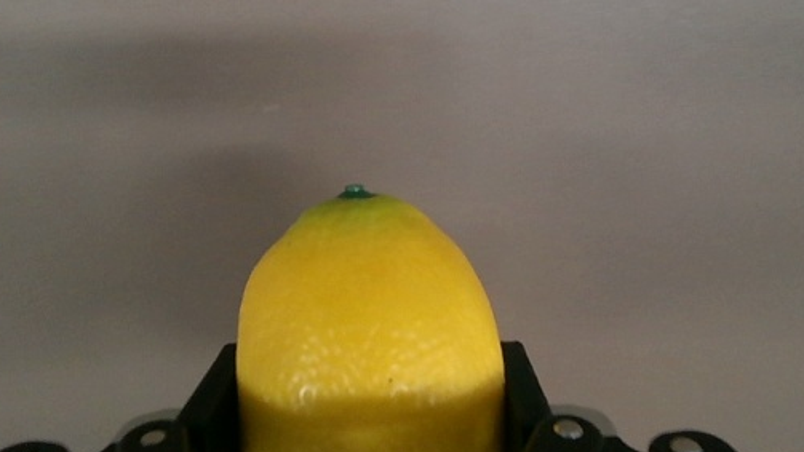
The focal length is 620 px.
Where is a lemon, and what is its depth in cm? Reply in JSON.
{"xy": [370, 363], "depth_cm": 12.3}
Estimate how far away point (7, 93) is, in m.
0.256
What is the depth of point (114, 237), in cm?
27.1
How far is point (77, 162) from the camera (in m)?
0.263
